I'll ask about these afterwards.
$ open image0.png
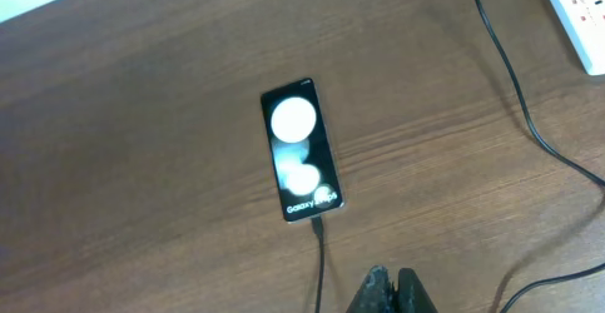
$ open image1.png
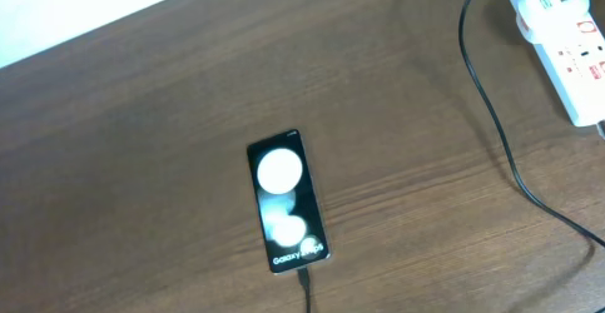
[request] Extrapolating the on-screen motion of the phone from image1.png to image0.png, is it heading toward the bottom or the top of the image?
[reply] The top.
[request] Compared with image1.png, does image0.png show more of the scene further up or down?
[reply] Down.
